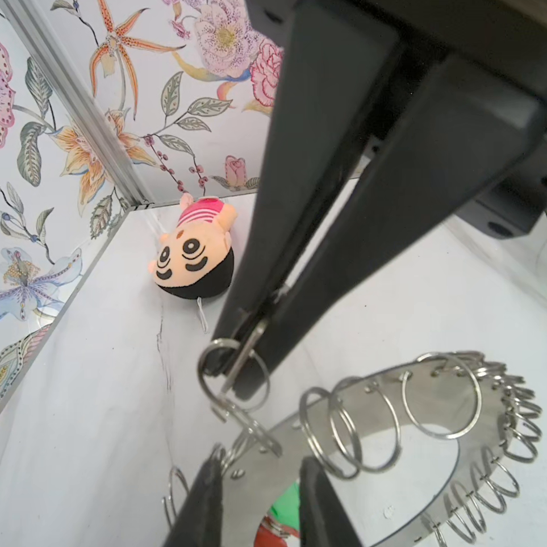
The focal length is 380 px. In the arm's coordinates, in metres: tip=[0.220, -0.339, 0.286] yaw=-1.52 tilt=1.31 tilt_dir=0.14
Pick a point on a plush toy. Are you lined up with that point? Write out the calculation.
Plush toy: pixel (192, 267)
Spot straight below the gripper: below the picture
Gap right in the picture ~ -0.154 m
Gap up in the picture ~ 0.331 m
Picture right, in the arm's axes = (cos(yaw), sin(yaw)) = (cos(-1.52), sin(-1.52)) = (0.051, -0.999)
Picture up, in the arm's axes = (-sin(yaw), cos(yaw)) = (0.999, 0.051)
Move = gap right * picture right + gap up * picture up = -0.154 * (0.051, -0.999) + 0.331 * (0.999, 0.051) = (0.323, 0.171) m
Target = tip + move = (0.220, -0.339) + (0.323, 0.171) = (0.543, -0.168) m
Length of the move = sqrt(0.323**2 + 0.171**2) = 0.365 m
Lined up (within 0.02 m)? 0.365 >= 0.02, so no
